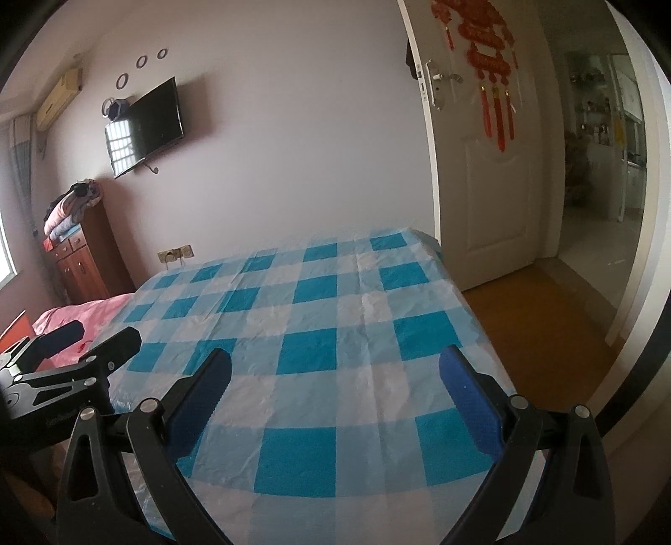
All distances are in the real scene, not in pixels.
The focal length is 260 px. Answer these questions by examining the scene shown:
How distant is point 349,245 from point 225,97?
1.34 m

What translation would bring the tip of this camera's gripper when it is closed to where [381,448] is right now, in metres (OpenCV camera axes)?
(0.029, 0.079, 0.016)

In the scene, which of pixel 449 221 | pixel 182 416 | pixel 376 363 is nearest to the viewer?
pixel 182 416

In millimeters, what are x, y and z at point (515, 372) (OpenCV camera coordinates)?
(695, 369, 787)

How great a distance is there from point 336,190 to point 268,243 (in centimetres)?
52.6

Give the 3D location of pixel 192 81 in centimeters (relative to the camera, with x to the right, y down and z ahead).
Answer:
(-87.1, -117.4, 102.1)

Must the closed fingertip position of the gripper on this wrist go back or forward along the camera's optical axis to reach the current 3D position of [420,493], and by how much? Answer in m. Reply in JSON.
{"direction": "back", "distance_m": 0.019}

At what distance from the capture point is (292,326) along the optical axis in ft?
0.91

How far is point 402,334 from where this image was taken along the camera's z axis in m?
0.24

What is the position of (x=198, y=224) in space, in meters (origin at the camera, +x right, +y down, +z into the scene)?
(-0.910, -0.350, 1.492)

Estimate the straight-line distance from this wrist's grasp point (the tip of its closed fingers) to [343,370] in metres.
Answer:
0.10

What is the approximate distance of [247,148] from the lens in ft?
4.13

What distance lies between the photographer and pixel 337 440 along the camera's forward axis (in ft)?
0.51

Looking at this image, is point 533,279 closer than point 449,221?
No

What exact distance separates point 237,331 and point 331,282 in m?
0.14

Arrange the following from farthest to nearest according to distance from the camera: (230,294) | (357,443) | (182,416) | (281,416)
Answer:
(230,294) > (281,416) > (357,443) > (182,416)

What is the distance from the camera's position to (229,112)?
45.13 inches

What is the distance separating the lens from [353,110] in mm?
1144

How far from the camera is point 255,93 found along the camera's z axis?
1095 millimetres

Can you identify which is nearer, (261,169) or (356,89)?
(356,89)

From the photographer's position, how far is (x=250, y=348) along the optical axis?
25.7 centimetres

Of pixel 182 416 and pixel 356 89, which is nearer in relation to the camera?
pixel 182 416

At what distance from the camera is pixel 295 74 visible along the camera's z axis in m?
1.04

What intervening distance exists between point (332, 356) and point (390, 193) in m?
1.30

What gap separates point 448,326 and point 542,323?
3.697 feet

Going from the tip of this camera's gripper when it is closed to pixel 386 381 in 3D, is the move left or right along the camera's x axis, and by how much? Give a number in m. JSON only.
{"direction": "right", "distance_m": 0.039}

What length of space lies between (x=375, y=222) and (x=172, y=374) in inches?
53.54
